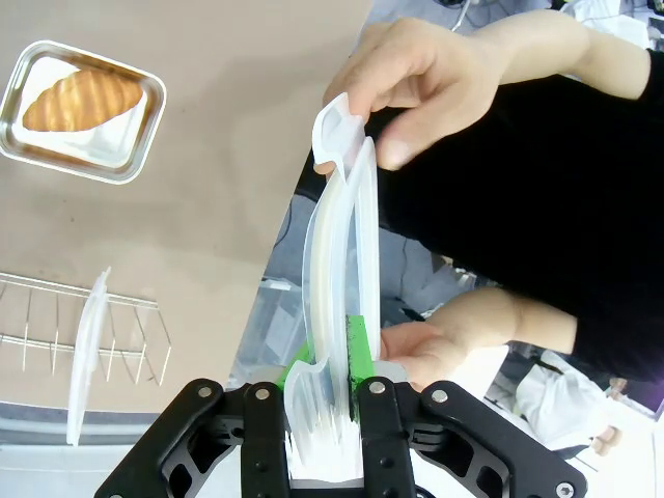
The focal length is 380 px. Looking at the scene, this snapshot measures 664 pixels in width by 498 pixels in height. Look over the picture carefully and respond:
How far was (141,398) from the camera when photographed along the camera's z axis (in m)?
0.530

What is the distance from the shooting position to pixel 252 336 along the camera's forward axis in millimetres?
1733

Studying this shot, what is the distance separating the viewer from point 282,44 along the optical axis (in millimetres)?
469

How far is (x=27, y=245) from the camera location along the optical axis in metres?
0.356

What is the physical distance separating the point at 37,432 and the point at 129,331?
1423 millimetres

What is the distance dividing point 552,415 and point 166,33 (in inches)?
113.25

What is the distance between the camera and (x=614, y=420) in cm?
187.3

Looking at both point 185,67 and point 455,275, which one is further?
point 455,275

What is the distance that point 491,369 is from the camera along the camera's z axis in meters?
1.483

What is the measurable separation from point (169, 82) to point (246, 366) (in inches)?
62.60

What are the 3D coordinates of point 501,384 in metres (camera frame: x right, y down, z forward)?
(1.443, 1.079, 2.880)

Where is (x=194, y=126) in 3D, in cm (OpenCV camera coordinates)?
(-17.7, -16.9, 44.4)

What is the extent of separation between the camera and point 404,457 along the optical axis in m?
0.079

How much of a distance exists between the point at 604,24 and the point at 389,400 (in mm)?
2518

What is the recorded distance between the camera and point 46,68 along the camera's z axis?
29.6cm

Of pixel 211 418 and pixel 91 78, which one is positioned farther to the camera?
pixel 91 78

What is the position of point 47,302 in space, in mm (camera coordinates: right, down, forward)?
(-373, 58, 392)

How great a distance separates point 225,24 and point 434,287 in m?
2.400

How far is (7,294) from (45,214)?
121mm

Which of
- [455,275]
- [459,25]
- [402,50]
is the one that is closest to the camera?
[402,50]

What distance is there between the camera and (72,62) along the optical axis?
1.020 ft

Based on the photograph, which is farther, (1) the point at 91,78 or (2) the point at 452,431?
(1) the point at 91,78

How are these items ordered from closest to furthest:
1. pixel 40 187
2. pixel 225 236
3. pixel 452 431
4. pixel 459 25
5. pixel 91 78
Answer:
pixel 452 431, pixel 91 78, pixel 40 187, pixel 225 236, pixel 459 25
